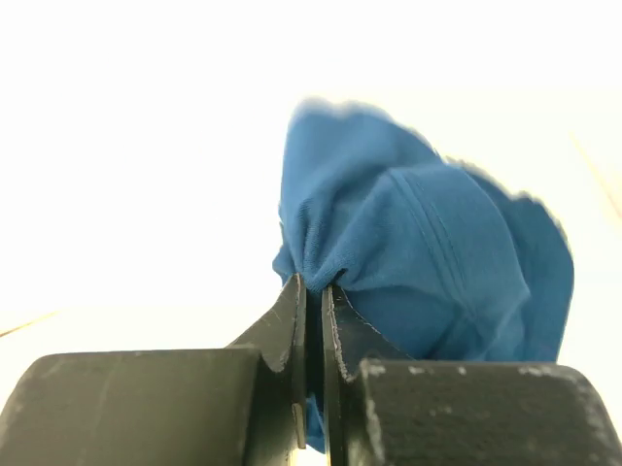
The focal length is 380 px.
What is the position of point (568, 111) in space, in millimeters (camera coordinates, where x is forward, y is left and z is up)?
(332, -219, 112)

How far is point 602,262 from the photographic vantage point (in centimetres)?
33.1

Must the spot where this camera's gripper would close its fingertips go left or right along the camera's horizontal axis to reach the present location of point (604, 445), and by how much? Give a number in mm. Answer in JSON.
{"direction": "right", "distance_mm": 24}

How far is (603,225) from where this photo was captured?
334mm

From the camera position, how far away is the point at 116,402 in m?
0.031

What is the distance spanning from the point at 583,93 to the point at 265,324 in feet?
1.178

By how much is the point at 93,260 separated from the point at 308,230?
0.490m

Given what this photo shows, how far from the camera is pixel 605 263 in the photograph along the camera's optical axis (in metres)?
0.329

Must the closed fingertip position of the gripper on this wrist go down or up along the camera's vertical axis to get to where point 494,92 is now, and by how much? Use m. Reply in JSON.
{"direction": "up", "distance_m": 0.151}

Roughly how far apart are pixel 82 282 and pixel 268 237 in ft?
0.974

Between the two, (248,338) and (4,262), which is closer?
(248,338)

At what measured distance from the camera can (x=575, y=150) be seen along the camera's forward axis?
35.0 centimetres

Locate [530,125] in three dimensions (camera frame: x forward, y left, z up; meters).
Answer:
(0.361, -0.201, 0.108)

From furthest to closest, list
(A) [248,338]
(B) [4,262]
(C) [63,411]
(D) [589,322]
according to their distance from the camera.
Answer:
1. (B) [4,262]
2. (D) [589,322]
3. (A) [248,338]
4. (C) [63,411]

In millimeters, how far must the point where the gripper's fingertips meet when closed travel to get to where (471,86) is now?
290

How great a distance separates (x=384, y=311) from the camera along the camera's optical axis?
132 millimetres

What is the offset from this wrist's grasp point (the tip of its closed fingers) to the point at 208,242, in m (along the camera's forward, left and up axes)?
(0.346, 0.141, 0.014)

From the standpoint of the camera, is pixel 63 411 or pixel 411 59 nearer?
pixel 63 411

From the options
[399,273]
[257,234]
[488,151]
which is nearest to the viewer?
[399,273]

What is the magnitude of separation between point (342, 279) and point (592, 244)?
12.41 inches

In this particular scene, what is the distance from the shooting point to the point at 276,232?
0.462 m

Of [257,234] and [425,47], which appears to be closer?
[425,47]

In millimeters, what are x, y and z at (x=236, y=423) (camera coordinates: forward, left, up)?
(34, 7, -17)

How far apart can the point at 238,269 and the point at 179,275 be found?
0.294 feet

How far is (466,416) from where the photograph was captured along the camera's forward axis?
0.100 feet

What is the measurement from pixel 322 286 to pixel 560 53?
32.5cm

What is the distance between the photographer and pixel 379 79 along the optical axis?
1.200ft
